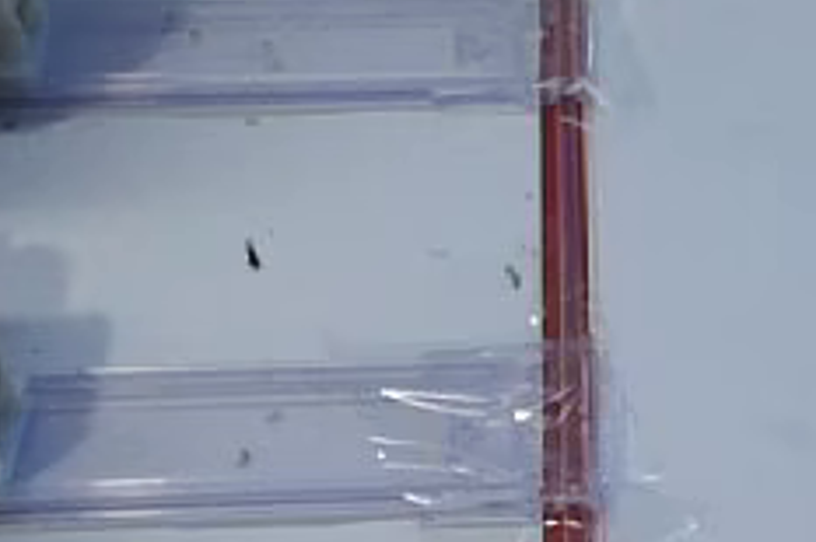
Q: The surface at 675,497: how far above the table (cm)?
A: 0
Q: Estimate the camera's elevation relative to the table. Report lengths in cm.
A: 29
